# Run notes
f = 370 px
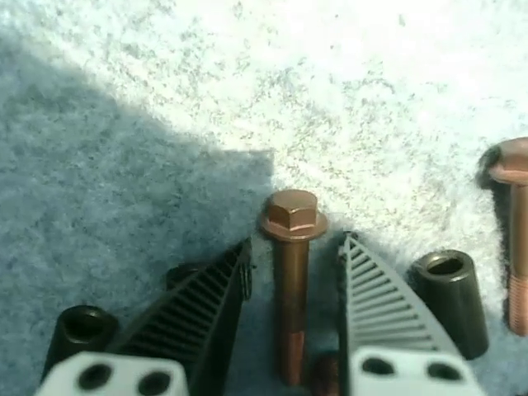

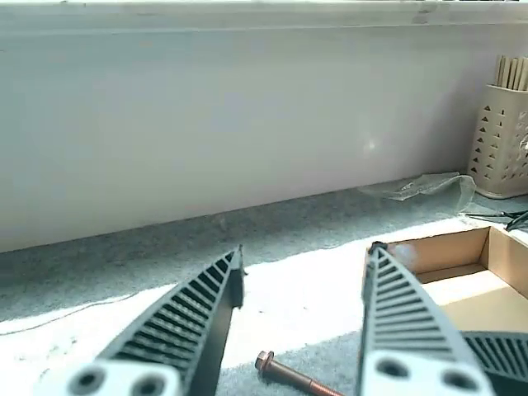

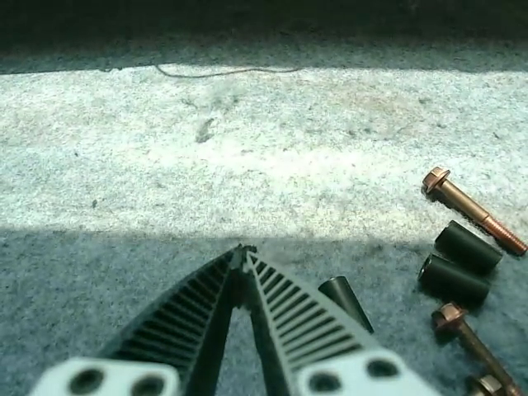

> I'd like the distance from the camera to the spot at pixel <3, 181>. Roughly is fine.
Approximately 28 cm
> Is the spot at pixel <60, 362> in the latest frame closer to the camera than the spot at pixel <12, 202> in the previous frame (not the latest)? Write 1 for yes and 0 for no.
1
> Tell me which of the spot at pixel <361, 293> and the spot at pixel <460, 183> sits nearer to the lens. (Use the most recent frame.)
The spot at pixel <361, 293>
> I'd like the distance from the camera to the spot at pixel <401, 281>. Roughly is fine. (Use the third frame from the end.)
Approximately 10 cm
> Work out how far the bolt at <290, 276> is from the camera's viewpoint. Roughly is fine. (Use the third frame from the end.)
Approximately 12 cm
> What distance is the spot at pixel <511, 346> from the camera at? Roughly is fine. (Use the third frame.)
Approximately 20 cm
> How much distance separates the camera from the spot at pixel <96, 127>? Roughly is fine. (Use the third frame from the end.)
Approximately 11 cm
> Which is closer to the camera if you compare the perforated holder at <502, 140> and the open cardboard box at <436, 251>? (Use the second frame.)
The open cardboard box
